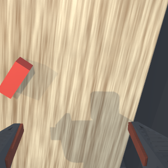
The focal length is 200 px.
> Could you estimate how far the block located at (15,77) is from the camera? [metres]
0.282 m
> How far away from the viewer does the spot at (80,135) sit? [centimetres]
35.7 cm
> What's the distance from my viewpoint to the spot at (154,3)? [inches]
11.1 in
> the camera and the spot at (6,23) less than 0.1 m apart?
no
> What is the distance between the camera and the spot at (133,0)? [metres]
0.280 m
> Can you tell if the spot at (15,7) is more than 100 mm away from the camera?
yes
